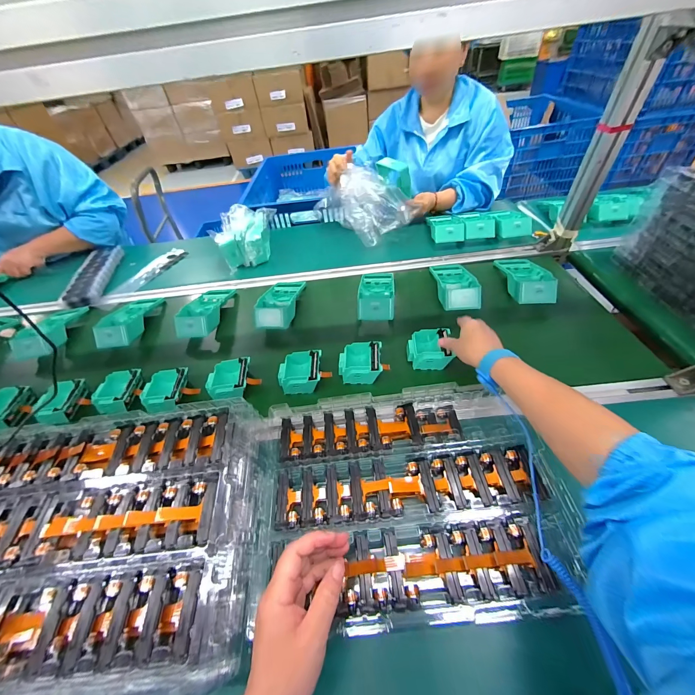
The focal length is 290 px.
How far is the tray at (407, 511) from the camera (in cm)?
39.4
